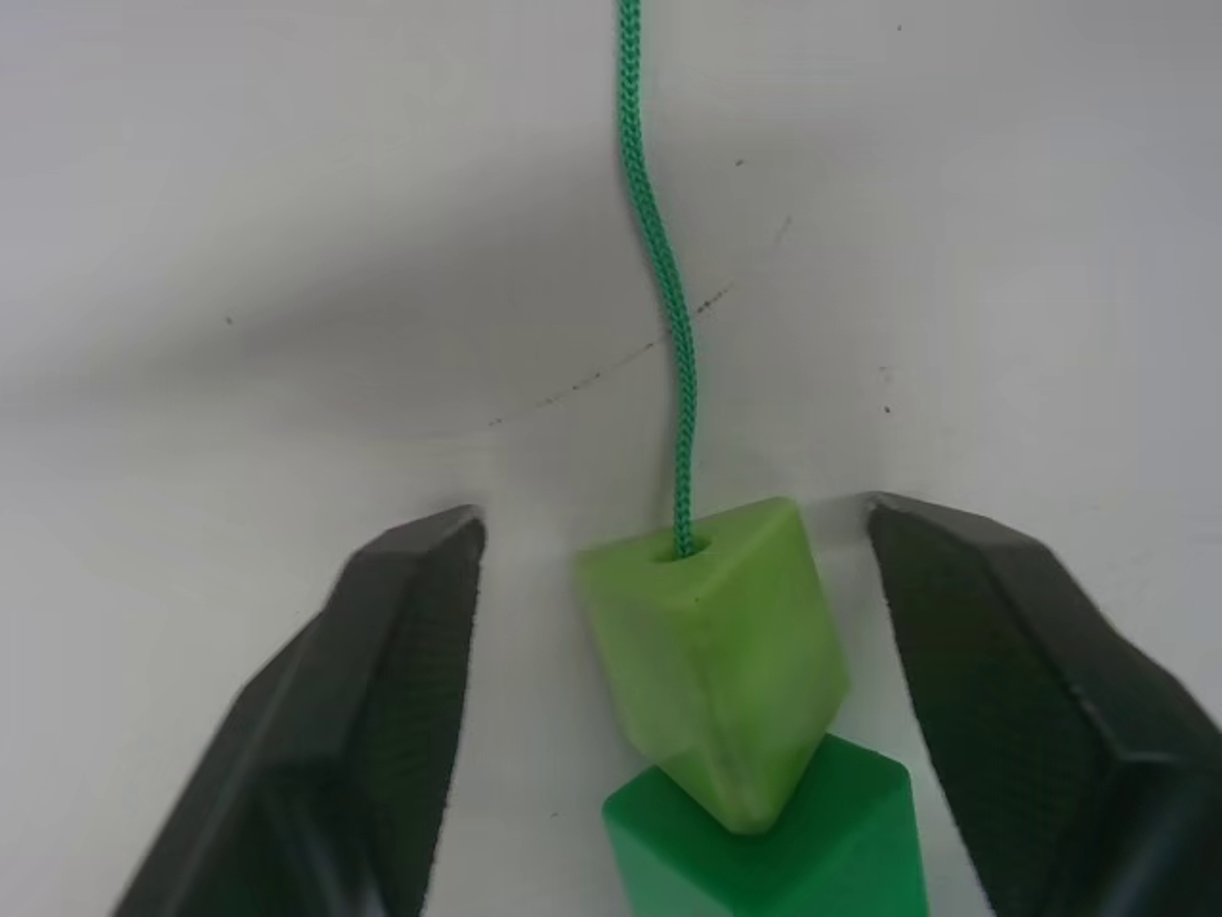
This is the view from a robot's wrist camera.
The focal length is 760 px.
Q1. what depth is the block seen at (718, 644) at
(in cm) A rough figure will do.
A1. 8

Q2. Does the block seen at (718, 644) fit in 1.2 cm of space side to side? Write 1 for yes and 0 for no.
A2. 0

